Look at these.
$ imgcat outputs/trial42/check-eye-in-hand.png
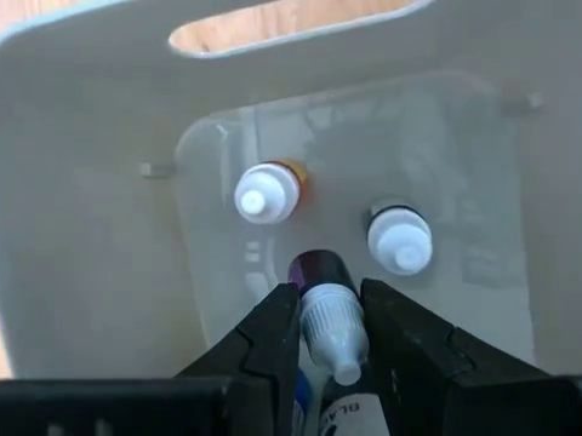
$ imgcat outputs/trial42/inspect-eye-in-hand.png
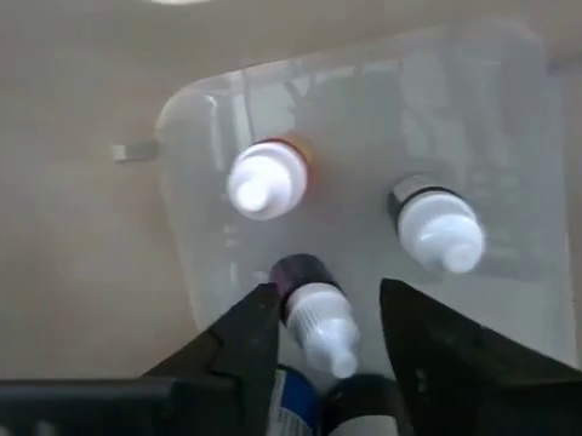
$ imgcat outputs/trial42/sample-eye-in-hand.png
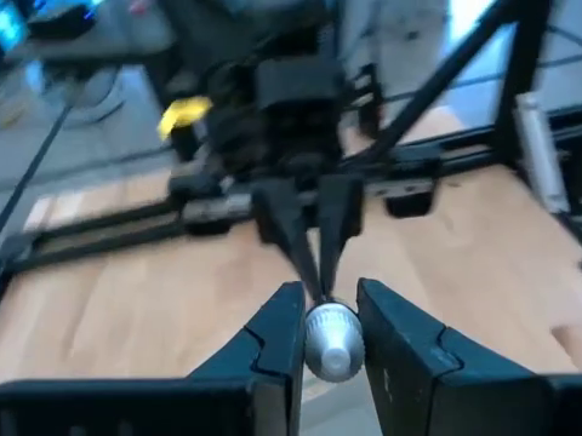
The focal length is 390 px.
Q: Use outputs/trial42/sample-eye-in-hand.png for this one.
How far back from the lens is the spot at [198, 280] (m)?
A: I'd estimate 0.520 metres.
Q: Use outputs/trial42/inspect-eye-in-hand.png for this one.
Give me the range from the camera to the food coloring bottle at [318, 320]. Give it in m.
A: The camera is 0.086 metres from the food coloring bottle at [318, 320].
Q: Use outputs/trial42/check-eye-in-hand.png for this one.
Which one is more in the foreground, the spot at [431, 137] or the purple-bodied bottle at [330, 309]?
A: Closer: the purple-bodied bottle at [330, 309]
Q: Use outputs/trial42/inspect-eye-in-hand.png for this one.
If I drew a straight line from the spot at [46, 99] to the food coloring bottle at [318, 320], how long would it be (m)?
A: Estimated: 0.115 metres.
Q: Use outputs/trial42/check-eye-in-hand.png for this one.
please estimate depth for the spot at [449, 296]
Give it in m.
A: Roughly 0.144 metres.
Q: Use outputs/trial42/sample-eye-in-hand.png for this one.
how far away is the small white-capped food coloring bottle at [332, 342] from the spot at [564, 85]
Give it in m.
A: Roughly 2.787 metres in a straight line.
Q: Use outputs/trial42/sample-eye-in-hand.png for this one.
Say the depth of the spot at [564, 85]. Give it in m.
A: Its depth is about 2.250 metres.
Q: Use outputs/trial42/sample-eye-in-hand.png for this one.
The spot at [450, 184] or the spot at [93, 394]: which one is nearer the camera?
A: The spot at [93, 394] is closer to the camera.
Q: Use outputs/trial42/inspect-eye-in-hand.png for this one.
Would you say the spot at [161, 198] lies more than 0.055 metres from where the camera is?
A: Yes
